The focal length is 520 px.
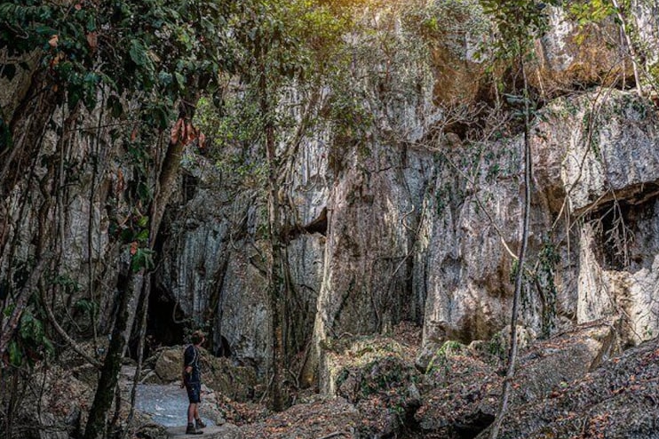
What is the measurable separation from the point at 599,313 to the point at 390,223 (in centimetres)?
519

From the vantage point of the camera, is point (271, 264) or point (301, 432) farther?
point (271, 264)

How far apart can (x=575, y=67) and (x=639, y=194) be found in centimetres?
308

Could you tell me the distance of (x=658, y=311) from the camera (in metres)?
8.27

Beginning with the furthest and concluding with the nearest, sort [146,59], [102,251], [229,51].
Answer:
1. [102,251]
2. [229,51]
3. [146,59]

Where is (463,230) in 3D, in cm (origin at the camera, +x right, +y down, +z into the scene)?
(283, 24, 1088)

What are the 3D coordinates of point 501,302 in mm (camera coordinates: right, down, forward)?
(3395, 1642, 10114)

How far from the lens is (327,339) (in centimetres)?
1157

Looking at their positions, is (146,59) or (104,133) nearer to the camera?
(146,59)

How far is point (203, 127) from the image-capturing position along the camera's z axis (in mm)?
9498

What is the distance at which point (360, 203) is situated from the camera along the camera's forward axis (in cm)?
1257

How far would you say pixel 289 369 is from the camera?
12289 millimetres

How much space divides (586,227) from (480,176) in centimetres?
262

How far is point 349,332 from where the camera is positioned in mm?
11748

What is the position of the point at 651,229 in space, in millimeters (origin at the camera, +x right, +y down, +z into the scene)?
(5544, 177, 8818)

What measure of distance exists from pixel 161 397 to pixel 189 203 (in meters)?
7.38

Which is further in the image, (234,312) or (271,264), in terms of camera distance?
(234,312)

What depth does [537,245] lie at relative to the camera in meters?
10.1

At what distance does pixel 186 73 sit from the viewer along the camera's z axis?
13.1 ft

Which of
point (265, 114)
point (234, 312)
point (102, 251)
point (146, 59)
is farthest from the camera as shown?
point (234, 312)

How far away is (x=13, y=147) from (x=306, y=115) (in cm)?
588

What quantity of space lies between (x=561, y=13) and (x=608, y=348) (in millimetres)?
7286

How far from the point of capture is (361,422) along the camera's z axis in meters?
6.45
